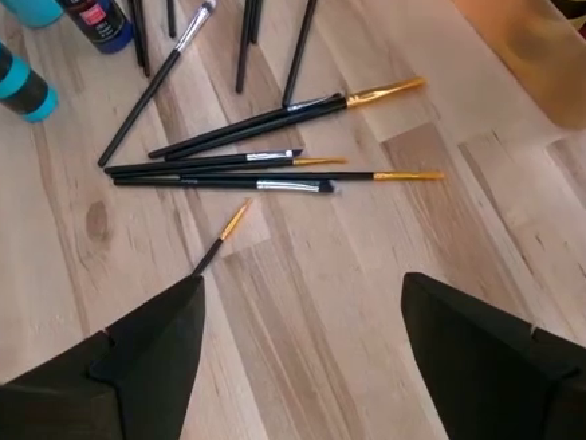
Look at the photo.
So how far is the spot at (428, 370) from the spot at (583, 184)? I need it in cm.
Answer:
23.1 cm
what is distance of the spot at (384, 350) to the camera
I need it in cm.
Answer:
25.5 cm
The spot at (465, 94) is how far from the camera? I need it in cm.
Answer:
29.0 cm
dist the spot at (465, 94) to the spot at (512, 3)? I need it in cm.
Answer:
5.7 cm
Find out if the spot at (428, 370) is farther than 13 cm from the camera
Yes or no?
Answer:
No
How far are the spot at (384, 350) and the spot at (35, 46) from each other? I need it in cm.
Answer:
35.5 cm
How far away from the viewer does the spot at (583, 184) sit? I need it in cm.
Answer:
26.7 cm
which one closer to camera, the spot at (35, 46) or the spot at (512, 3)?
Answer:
The spot at (512, 3)
